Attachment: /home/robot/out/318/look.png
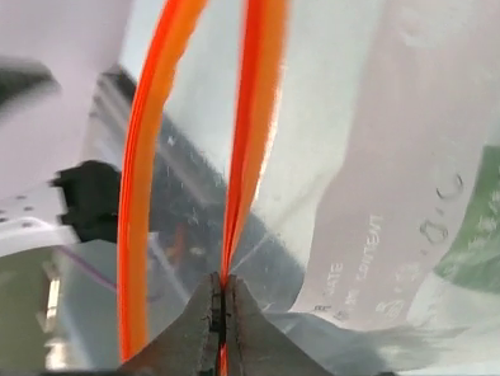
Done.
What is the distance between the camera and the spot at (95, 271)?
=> Its depth is about 87.4 centimeters.
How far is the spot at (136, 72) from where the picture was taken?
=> Looks like 74.6 centimeters.
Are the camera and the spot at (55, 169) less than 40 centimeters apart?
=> no
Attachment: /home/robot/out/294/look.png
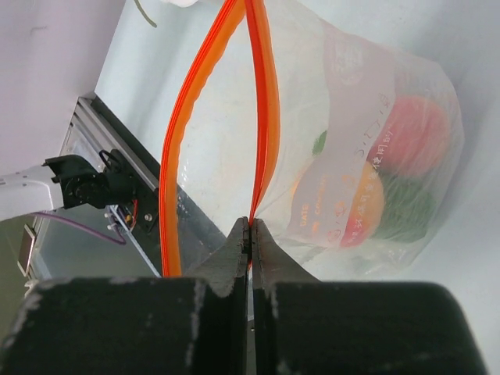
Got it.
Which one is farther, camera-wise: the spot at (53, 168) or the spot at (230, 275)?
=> The spot at (53, 168) sits farther back.
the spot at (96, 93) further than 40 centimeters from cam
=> yes
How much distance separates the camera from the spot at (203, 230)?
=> Approximately 51.1 centimeters.
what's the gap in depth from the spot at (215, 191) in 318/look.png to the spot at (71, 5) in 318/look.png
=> That's about 14.2 centimeters.
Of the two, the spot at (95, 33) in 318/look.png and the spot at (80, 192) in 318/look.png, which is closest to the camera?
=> It's the spot at (80, 192) in 318/look.png.
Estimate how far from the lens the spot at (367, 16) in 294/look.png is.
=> About 35.8 centimeters from the camera.
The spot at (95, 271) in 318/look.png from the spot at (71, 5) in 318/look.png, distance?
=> Looks like 43.9 centimeters.
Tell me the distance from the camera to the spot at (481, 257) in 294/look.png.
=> The depth is 29.7 centimeters.
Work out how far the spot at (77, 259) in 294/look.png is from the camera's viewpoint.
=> About 75.5 centimeters from the camera.
